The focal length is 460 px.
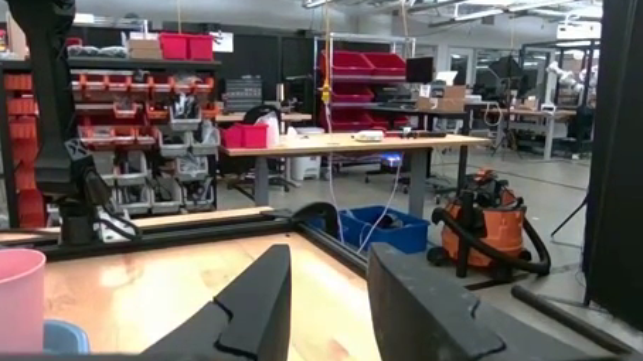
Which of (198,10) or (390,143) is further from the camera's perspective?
(198,10)

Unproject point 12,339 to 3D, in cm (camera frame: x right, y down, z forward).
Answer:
(-24.2, 12.4, 33.5)

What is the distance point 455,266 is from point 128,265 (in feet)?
7.192

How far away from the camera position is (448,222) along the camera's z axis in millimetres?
2549

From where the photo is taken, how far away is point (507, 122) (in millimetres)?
5242

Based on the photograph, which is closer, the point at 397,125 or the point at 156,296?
the point at 156,296

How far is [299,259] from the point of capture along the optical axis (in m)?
0.695

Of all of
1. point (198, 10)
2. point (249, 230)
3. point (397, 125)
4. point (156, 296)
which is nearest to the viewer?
point (156, 296)

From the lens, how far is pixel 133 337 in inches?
18.28

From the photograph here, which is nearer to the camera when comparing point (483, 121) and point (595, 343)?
point (595, 343)

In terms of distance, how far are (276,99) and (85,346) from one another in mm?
3548

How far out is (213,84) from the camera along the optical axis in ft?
7.117

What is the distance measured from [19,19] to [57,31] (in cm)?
4.9

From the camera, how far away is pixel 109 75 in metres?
2.030

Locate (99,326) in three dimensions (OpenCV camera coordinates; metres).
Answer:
(-0.244, 0.160, 0.482)

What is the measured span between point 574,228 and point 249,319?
371.7 centimetres

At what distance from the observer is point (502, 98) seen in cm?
502.1

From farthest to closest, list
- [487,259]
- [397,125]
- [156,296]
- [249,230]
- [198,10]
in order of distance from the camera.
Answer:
[198,10]
[397,125]
[487,259]
[249,230]
[156,296]

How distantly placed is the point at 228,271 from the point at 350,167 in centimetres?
351.6

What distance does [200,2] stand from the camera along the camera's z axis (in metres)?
4.725

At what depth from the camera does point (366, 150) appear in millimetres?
2488

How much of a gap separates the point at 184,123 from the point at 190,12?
10.114ft

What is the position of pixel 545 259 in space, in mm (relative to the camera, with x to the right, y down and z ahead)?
(1208, 430, 2582)
